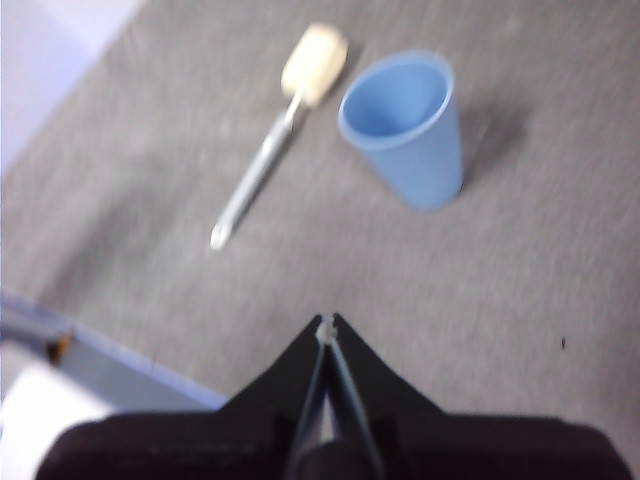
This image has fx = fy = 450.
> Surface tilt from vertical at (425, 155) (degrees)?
8°
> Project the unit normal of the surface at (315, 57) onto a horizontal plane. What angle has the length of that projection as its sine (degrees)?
30°
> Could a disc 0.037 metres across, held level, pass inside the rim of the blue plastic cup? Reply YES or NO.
YES
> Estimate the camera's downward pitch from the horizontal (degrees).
50°
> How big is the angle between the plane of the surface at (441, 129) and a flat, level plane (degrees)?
87°
